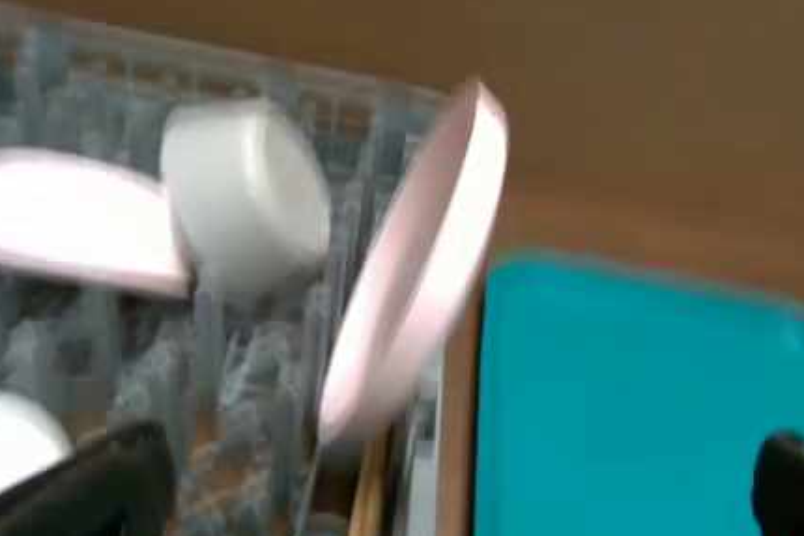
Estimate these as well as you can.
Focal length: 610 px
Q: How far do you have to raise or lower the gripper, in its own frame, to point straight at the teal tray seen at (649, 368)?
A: down by 8.0 in
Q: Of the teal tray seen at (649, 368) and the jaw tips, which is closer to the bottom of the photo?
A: the jaw tips
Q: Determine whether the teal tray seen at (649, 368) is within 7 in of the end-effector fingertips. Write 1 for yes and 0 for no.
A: 0
